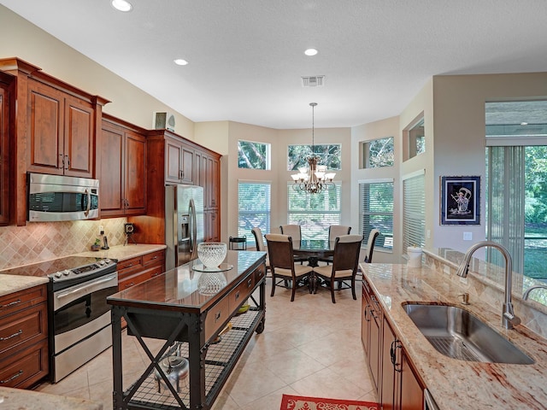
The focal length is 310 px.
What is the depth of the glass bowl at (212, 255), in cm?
256.4
